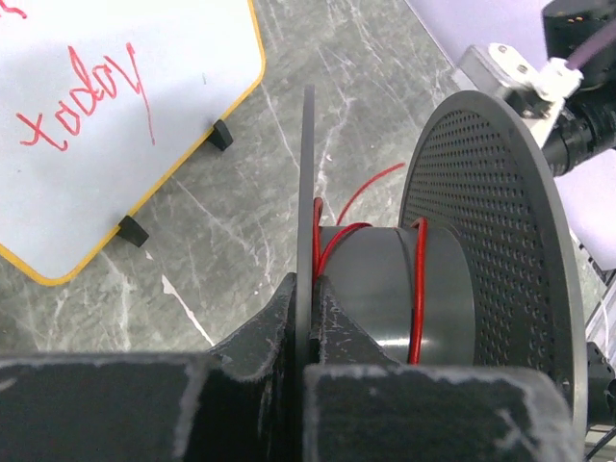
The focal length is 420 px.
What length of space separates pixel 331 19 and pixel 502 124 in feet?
1.908

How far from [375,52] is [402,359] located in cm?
61.1

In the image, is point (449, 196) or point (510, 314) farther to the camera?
point (449, 196)

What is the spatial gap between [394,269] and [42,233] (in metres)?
0.305

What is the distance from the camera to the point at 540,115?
0.807 ft

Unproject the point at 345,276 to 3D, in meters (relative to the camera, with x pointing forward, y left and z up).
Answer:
(0.158, -0.014, -0.017)

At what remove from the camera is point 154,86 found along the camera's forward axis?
15.29 inches

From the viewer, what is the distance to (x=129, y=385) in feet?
0.110

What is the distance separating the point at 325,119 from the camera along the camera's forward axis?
57.5 centimetres

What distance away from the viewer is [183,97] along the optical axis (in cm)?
42.4

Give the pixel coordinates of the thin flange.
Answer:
(307, 193)

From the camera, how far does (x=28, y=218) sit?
12.90 inches

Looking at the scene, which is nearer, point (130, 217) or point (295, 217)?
point (130, 217)

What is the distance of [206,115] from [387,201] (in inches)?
10.34

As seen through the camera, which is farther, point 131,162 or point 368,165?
point 368,165

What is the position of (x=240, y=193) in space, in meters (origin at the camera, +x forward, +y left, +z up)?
(0.491, 0.078, 0.043)

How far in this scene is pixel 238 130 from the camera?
51.6 cm

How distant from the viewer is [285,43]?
0.590 meters
